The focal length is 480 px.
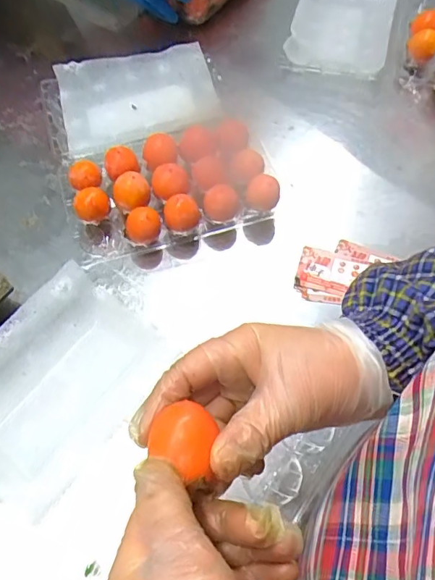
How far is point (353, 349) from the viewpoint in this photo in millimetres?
260

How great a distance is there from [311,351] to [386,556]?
9.9cm

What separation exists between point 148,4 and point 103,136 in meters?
0.219

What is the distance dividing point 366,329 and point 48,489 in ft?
1.001

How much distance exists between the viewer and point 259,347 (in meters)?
0.261

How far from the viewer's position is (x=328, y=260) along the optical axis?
50.8 cm

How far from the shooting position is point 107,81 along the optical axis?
2.098ft

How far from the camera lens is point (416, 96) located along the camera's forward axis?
651 mm

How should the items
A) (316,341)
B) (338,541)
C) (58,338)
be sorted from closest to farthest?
(338,541)
(316,341)
(58,338)

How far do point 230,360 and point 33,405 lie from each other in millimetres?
253

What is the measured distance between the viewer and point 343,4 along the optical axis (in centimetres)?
74.2

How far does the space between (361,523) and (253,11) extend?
75.7 centimetres

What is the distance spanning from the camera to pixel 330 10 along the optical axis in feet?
2.392

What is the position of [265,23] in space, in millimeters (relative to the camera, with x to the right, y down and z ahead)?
(77, -422, 767)

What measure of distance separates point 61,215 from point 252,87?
31.4 cm

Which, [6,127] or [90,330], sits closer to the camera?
[90,330]

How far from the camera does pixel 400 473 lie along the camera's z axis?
0.229m

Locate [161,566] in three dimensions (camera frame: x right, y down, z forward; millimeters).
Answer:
(-22, 107, 186)

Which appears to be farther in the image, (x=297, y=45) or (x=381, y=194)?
(x=297, y=45)

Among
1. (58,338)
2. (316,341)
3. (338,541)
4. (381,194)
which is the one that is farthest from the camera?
(381,194)

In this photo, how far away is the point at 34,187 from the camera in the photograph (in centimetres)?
57.8

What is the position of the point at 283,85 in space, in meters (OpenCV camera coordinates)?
(0.090, -0.280, 0.661)
